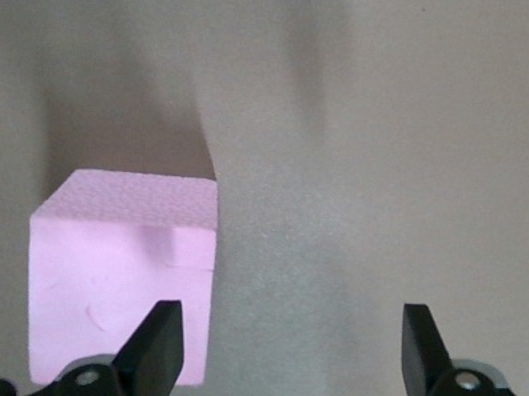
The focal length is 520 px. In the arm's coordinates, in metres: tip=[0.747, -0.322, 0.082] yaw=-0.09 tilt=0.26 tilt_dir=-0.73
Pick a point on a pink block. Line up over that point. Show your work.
Pink block: pixel (123, 243)
Going straight down, the gripper lands at: (264, 233)
Gap right in the image ≈ -0.053 m
Gap up in the image ≈ 0.026 m
Image right, in the arm's axes = (cos(yaw), sin(yaw)) = (cos(-0.09), sin(-0.09)) = (0.996, -0.090)
Image up, in the arm's axes = (-sin(yaw), cos(yaw)) = (0.090, 0.996)
Move = gap right × image right + gap up × image up = -0.053 × (0.996, -0.090) + 0.026 × (0.090, 0.996) = (-0.050, 0.031) m
Goal = tip + move = (0.747, -0.322) + (-0.050, 0.031) = (0.697, -0.291) m
Distance to move = √((-0.050)² + 0.031²) = 0.059 m
Lined up to begin with (within 0.02 m)? 0.059 ≥ 0.02, so no
